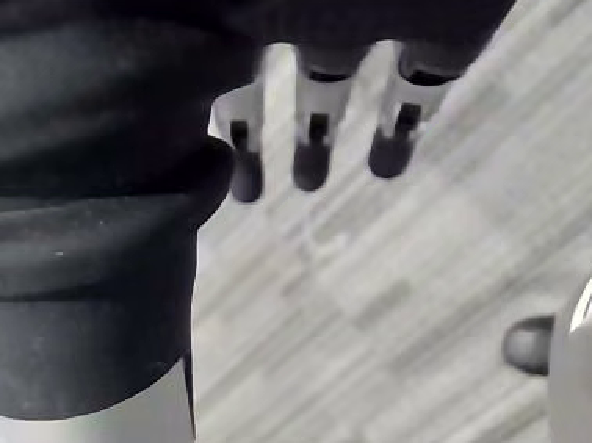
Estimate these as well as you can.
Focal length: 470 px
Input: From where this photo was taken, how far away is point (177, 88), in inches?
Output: It's 2.0 inches away.
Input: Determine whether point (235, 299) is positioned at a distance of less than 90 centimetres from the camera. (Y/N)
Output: Y
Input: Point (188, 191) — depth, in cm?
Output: 6.2 centimetres.
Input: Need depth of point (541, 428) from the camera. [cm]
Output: Maybe 51.9 centimetres.
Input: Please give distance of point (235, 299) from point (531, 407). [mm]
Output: Close to 407 millimetres.
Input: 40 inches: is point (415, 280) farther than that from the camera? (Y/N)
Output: N
